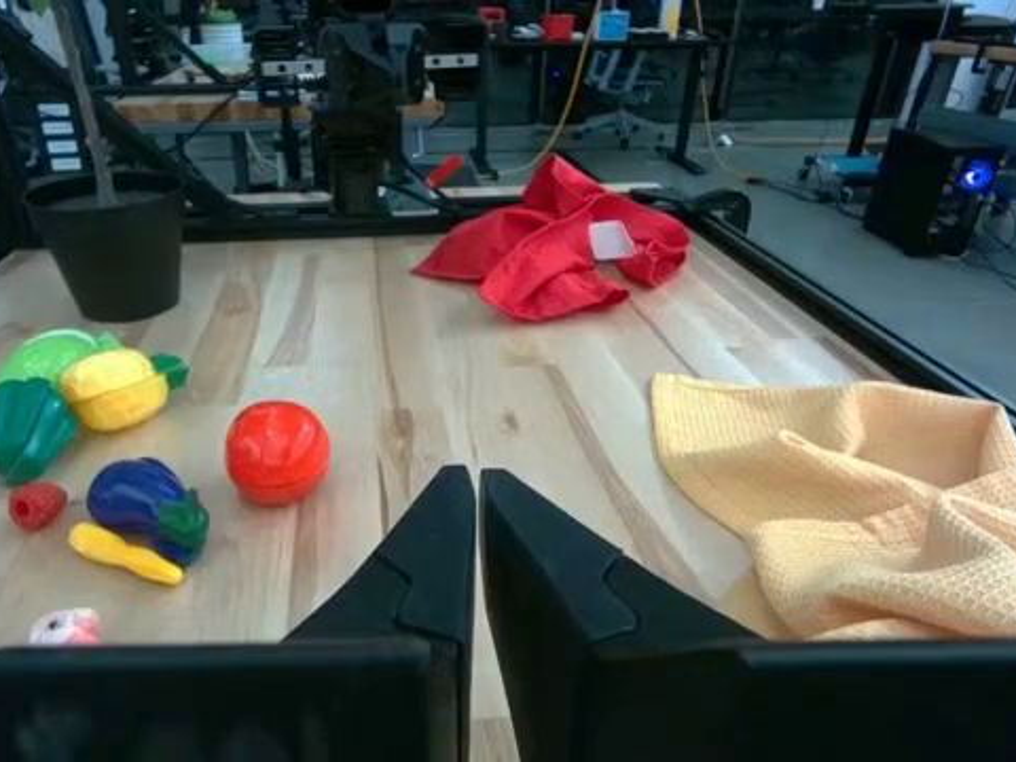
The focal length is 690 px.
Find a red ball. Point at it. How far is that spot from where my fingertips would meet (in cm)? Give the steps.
Where the fingertips would meet: at (490, 496), depth ≈ 10.9 cm
Red ball: at (276, 432), depth ≈ 35.3 cm
Ahead = object depth − fingertip depth = 35.3 − 10.9 = 24.4 cm
Right of the fingertips ≈ -8.5 cm
Down from the fingertips ≈ 0.9 cm
Total distance = √(ahead² + right² + down²) = √(24.4² + (-8.5)² + 0.9²) = 25.9 cm
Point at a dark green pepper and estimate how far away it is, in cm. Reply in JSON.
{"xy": [28, 411], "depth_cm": 37.0}
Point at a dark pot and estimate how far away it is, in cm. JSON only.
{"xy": [113, 244], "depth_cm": 51.5}
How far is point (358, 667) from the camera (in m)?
0.04
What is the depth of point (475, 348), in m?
0.52
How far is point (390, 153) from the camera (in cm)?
72.0
